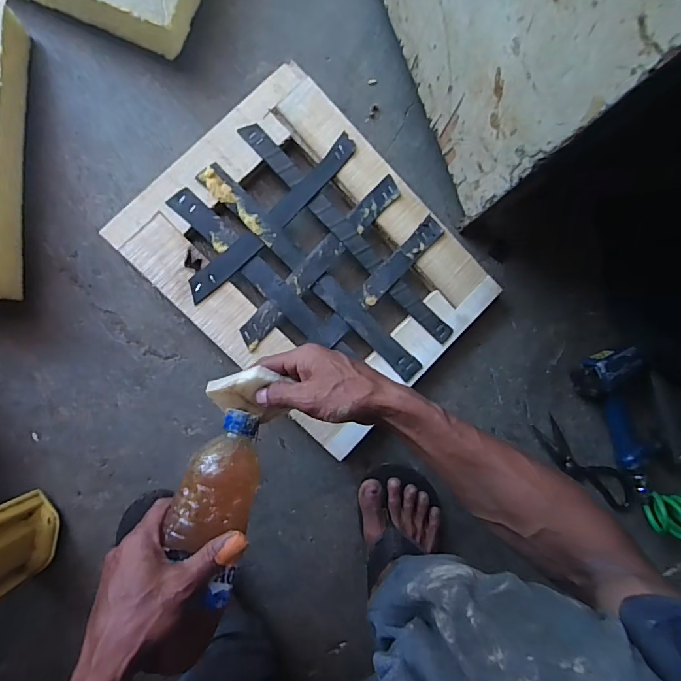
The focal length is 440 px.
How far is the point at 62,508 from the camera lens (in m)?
0.520

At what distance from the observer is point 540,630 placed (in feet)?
0.680

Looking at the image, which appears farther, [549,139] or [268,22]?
[268,22]

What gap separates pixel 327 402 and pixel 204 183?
321mm

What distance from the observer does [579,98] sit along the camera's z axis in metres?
0.318

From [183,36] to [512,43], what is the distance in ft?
1.232

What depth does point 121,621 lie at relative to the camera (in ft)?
1.035

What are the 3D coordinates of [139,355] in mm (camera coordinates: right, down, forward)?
(-247, 19, 540)

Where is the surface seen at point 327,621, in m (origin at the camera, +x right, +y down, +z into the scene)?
(-0.016, 0.373, 0.562)

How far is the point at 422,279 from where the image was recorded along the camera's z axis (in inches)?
22.87

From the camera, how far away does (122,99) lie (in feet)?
1.768

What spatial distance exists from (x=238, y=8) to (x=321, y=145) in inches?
7.81

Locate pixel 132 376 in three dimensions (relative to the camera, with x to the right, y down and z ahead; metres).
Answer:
(-0.255, 0.046, 0.539)

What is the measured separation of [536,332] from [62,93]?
2.193ft

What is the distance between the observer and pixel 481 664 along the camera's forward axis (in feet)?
0.686

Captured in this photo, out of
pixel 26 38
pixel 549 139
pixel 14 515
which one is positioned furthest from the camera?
pixel 26 38

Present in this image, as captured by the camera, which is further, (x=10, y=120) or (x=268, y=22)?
(x=268, y=22)

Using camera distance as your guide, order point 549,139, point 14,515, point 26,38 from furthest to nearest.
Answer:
point 26,38, point 14,515, point 549,139

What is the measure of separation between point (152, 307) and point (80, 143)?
0.209 m

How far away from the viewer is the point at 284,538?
55.6cm

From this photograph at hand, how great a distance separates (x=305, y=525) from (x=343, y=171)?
0.456 metres

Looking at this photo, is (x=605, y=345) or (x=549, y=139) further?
(x=605, y=345)

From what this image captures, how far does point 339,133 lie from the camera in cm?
55.0
